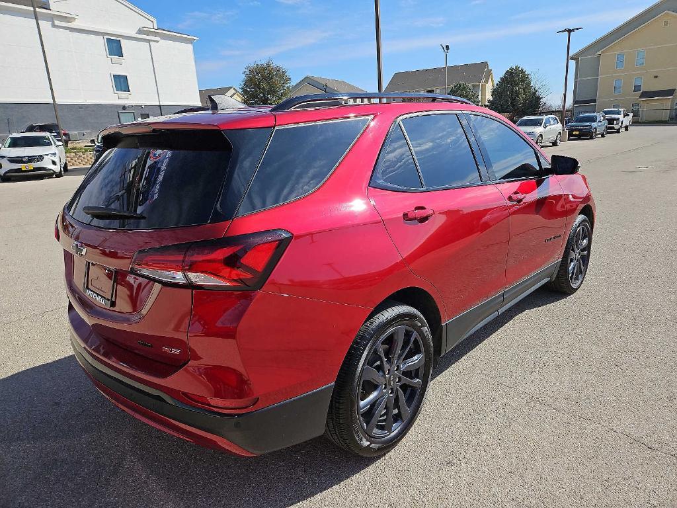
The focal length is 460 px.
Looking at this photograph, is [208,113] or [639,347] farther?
[639,347]

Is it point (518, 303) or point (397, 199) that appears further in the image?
point (518, 303)

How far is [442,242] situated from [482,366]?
3.85 ft

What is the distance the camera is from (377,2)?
16.6 metres

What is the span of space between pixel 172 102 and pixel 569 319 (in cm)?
4908

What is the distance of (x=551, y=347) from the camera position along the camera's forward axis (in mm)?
3443

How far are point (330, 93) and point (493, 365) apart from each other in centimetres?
213

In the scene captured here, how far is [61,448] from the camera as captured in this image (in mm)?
2525

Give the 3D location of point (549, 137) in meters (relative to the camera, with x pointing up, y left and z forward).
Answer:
(6.61, -11.97, 26.20)

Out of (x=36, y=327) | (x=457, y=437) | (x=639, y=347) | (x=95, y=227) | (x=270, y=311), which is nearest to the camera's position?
(x=270, y=311)

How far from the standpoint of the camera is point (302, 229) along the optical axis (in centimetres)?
188

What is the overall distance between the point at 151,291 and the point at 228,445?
699mm

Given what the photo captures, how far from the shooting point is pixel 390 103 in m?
2.62

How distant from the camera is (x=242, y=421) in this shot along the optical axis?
1.83 m

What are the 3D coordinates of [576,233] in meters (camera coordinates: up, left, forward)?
(0.19, -2.20, 4.27)

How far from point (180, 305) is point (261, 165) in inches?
25.5

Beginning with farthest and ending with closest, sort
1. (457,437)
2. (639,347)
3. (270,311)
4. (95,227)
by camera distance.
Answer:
1. (639,347)
2. (457,437)
3. (95,227)
4. (270,311)

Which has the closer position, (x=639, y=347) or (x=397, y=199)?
(x=397, y=199)

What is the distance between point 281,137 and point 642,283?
4.26 m

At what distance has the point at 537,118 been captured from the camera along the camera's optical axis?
2597 centimetres

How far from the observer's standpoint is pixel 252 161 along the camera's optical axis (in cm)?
189

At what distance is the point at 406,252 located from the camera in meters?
2.31

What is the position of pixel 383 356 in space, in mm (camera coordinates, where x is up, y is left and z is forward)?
(-516, -229, 2338)
